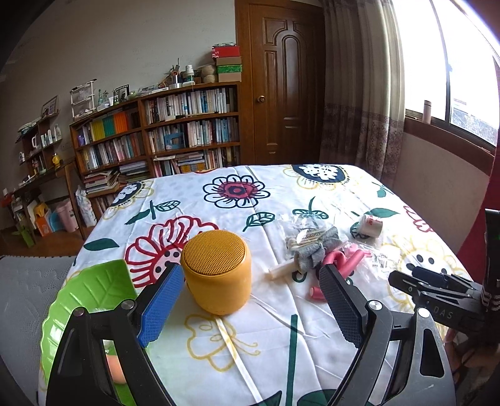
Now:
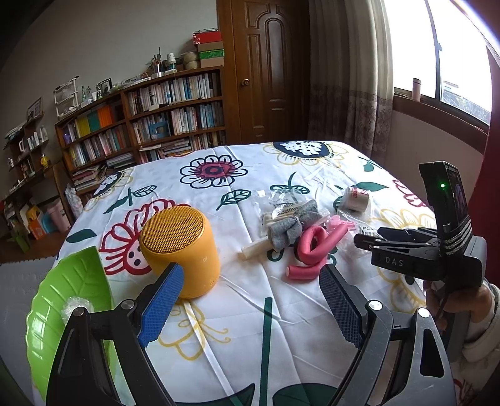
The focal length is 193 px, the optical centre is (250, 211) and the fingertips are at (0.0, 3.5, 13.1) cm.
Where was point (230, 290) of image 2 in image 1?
[259, 308]
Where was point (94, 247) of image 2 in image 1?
[122, 261]
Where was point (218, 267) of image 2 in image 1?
[250, 287]
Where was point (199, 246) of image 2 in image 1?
[241, 270]
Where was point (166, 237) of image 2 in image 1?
[210, 260]
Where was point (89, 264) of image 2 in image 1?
[114, 276]
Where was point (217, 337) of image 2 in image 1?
[248, 350]
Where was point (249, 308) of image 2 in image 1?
[276, 324]
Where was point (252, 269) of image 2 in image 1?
[279, 288]
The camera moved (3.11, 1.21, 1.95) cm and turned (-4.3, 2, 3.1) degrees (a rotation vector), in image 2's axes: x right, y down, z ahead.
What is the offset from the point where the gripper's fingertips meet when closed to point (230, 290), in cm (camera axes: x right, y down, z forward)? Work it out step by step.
Same point in image 1: (259, 308)
Lens distortion: too large to triangulate
Depth ≈ 19.8 cm
Right of the camera ≈ -2.2 cm
Down from the camera ≈ 8.7 cm
From the fingertips = (right, down, depth) − fingertips = (-2.2, 8.7, 19.8) − (0.0, 3.5, 13.1) = (-2.2, 5.2, 6.7) cm
Between the fingers? no
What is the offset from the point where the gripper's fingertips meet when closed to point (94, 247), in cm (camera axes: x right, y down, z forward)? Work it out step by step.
Same point in image 1: (122, 261)
Lens distortion: too large to triangulate
Depth ≈ 18.5 cm
Right of the camera ≈ -20.2 cm
Down from the camera ≈ 4.7 cm
From the fingertips = (right, down, depth) − fingertips = (-20.2, 4.7, 18.5) − (0.0, 3.5, 13.1) = (-20.2, 1.2, 5.4) cm
Between the fingers? no
